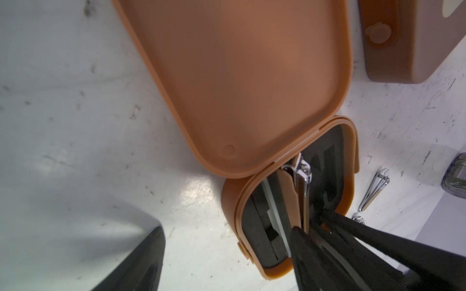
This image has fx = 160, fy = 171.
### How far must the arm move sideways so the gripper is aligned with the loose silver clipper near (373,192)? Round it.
Right: 18 centimeters.

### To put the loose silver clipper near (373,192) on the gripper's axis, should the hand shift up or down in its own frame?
Down.

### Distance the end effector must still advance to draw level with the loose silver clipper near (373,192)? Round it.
About 10 centimeters.

